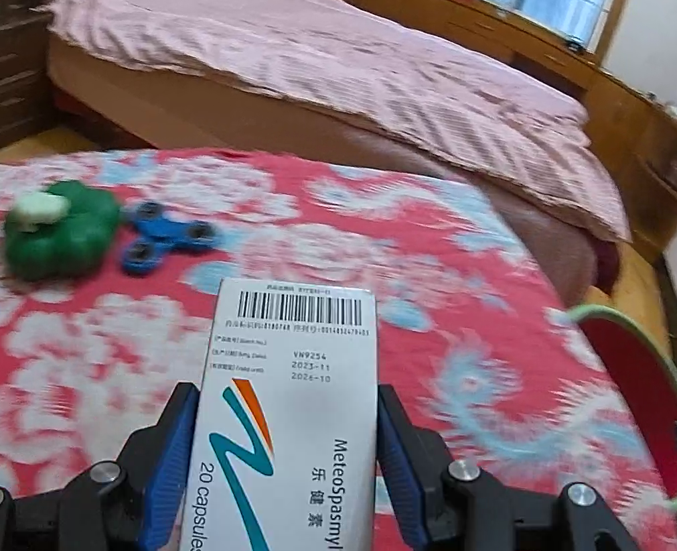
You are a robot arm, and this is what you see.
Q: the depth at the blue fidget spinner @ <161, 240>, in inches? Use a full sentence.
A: The blue fidget spinner @ <161, 240> has a depth from the camera of 10.3 in.
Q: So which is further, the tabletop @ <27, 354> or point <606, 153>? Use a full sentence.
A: Comparing the tabletop @ <27, 354> with point <606, 153>, the object at greater depth is point <606, 153>.
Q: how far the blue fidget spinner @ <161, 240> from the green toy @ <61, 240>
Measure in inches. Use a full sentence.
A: Taking depth into account, the blue fidget spinner @ <161, 240> and the green toy @ <61, 240> are 2.8 in apart.
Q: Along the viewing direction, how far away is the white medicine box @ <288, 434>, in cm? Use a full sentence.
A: The distance between the lens and the white medicine box @ <288, 434> is 10.0 cm.
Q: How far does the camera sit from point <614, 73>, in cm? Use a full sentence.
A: The estimated depth of point <614, 73> from the camera is 239.3 cm.
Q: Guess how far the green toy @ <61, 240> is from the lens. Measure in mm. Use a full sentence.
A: The distance from the camera to the green toy @ <61, 240> is 214 mm.
